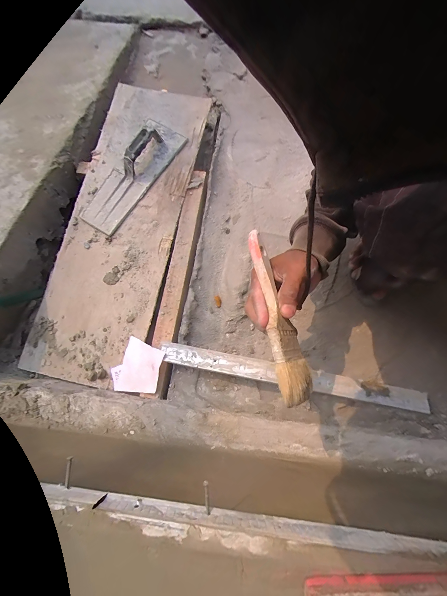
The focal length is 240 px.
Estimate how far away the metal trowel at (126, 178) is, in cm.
54.4
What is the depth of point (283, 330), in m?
0.26
